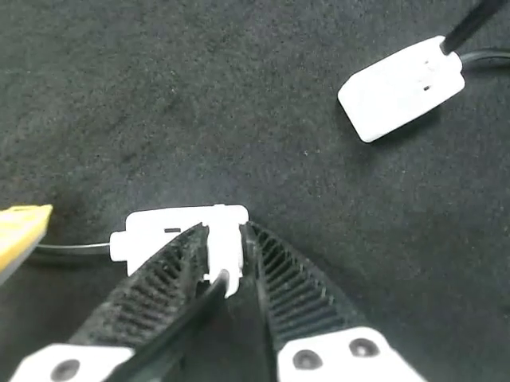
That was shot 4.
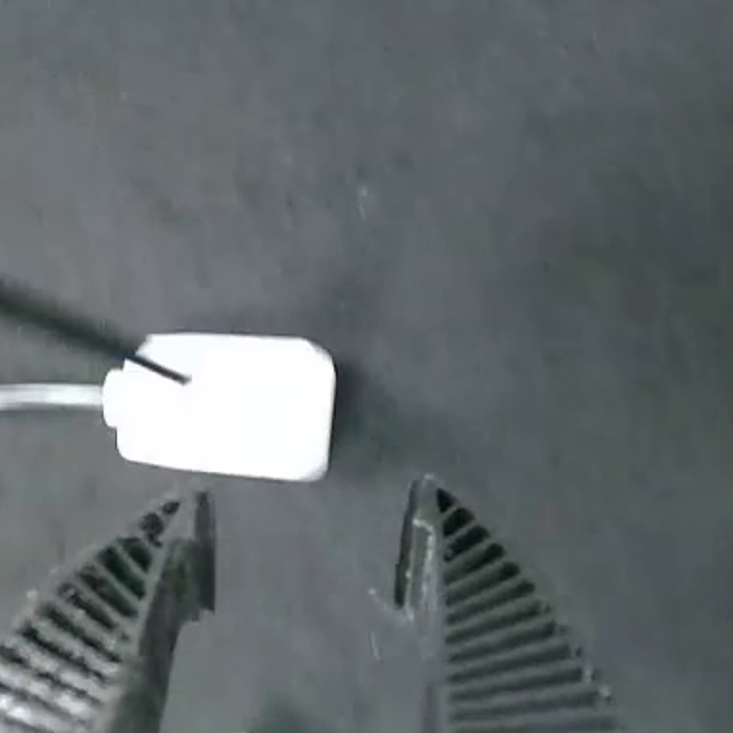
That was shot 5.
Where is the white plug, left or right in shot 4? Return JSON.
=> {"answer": "right"}
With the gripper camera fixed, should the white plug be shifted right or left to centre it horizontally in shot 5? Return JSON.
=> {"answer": "right"}
